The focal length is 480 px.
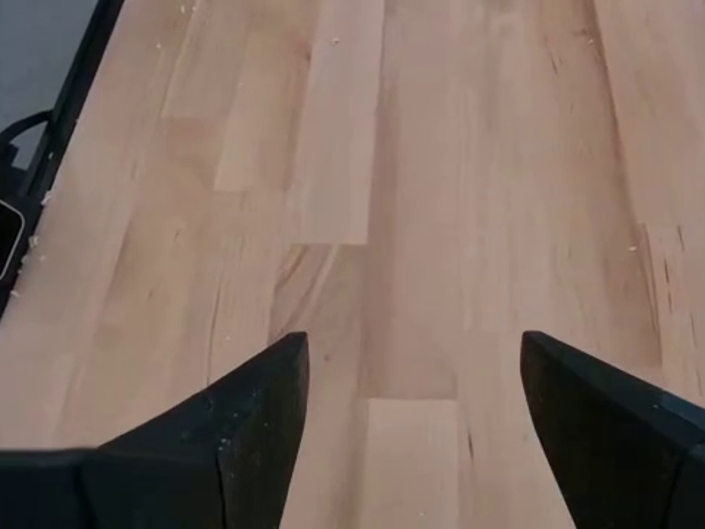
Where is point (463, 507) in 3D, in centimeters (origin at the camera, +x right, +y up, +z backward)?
(4.6, -10.1, -19.4)

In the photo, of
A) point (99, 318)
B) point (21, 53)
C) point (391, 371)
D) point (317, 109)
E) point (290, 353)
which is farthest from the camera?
point (21, 53)

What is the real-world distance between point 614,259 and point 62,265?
29.2 cm

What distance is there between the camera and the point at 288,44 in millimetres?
318

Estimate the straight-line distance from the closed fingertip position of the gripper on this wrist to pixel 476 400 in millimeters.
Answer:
117

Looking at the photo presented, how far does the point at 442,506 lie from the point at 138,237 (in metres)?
0.208

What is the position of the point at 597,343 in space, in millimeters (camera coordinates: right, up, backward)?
(114, -37, -214)

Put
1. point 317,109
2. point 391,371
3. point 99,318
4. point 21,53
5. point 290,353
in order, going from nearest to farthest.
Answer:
point 290,353 → point 391,371 → point 99,318 → point 317,109 → point 21,53

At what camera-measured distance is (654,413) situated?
64 millimetres

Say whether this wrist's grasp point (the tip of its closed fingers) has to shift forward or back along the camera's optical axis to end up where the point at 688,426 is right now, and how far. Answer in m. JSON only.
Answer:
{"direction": "back", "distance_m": 0.048}

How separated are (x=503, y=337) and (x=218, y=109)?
21.8 centimetres

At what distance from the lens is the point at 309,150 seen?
280mm

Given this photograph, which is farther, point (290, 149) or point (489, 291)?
point (290, 149)

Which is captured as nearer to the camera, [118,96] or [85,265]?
[85,265]

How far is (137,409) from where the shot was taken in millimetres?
228

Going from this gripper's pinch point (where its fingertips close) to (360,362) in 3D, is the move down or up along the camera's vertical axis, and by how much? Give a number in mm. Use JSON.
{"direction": "down", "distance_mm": 27}

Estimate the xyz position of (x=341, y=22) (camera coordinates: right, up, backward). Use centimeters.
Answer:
(-0.7, 16.3, -32.0)

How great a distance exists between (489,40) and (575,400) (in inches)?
10.95

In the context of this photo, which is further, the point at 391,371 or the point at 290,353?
the point at 391,371

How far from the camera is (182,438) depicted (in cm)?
6.0

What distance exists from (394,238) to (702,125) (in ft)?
0.608

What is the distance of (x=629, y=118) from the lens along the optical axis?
10.31 inches

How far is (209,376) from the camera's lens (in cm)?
23.1

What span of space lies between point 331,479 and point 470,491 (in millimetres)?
59

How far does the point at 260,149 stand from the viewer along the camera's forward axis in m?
0.284

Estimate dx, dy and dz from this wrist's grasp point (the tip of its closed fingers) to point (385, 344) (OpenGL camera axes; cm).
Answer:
(0.0, -1.9, -11.8)

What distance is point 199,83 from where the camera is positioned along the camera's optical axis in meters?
0.313
